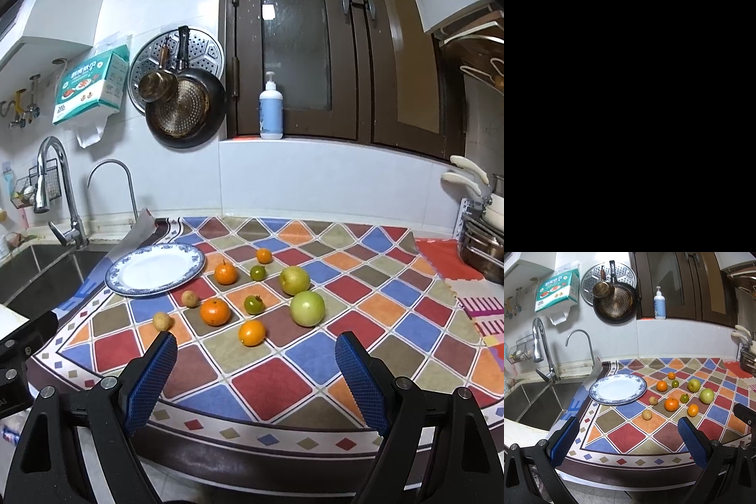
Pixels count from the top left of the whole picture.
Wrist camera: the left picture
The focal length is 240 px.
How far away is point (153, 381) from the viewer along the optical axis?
3.12 inches

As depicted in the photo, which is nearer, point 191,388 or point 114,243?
point 191,388

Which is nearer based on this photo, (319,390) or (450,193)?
(319,390)

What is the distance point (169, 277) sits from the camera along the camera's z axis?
0.45 m

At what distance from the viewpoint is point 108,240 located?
2.212 ft

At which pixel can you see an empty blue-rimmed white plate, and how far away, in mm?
[117,279], 430 mm

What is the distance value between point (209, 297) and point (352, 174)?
461 mm

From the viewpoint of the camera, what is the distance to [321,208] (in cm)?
61.2

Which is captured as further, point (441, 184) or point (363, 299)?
point (441, 184)

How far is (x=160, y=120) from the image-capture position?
518 mm

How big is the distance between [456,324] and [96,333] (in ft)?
1.98

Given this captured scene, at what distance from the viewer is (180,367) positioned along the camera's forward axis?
260 millimetres

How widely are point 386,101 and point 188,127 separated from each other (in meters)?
0.55

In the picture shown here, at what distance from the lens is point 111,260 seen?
514 millimetres

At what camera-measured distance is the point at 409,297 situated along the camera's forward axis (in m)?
0.36

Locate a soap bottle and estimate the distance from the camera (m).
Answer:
[270,109], 0.520 m

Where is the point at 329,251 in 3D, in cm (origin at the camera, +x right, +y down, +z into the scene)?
(18.2, -0.3, 54.0)

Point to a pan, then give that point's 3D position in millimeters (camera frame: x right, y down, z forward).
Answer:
[184,111], at (-165, -349, 501)

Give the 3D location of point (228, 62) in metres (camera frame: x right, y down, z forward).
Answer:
(-0.066, -0.529, 0.507)

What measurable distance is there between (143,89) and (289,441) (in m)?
0.69
